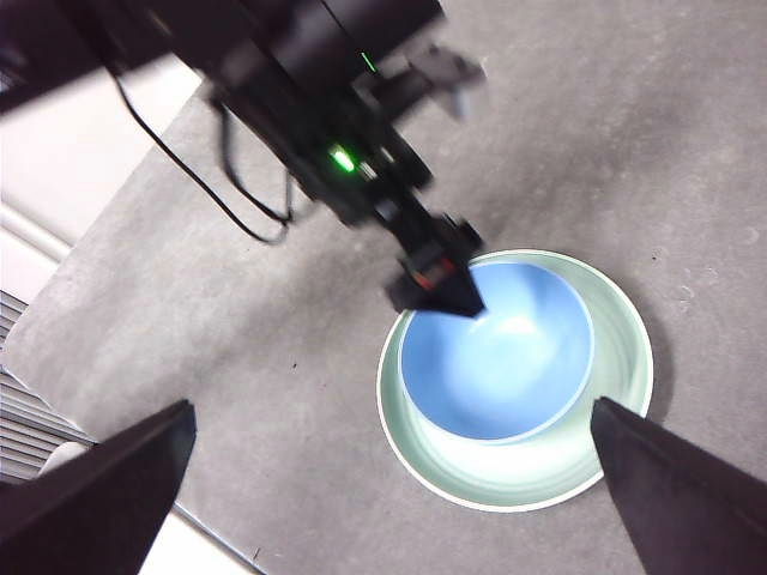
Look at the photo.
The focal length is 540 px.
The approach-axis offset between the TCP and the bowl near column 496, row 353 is 27 centimeters.
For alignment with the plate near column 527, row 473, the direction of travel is right.
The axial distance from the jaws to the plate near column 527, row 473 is 20 centimeters.
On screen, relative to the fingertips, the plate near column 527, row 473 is lower.
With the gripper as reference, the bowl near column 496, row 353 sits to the right.
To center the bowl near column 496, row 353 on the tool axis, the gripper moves 8 centimeters right and 13 centimeters down.
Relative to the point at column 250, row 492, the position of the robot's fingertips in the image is higher.
